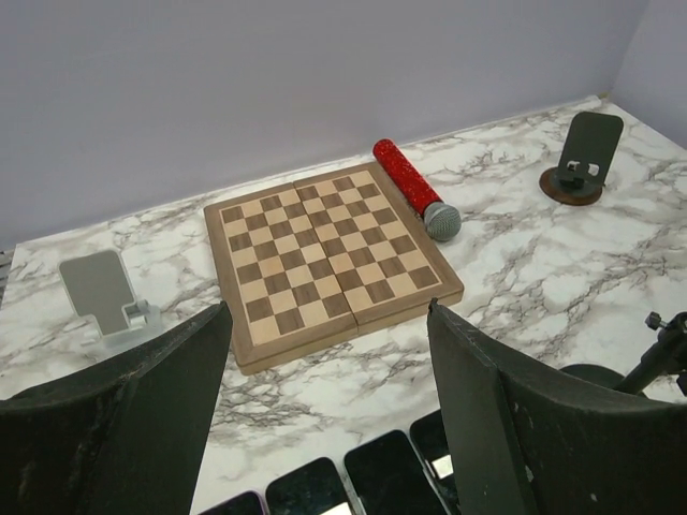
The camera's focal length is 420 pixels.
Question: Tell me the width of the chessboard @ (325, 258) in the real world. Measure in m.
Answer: about 0.29 m

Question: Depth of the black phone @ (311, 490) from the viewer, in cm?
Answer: about 39 cm

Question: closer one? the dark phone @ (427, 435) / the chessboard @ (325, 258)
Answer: the dark phone

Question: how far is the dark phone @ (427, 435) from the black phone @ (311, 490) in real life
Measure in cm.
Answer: about 13 cm

